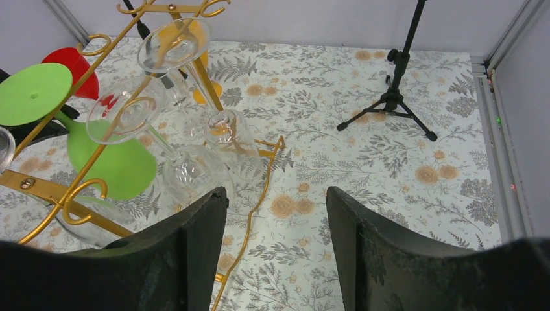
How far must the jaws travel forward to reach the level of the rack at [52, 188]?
About 1.3in along the axis.
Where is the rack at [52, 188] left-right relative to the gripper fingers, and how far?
6.5in to the left or so.
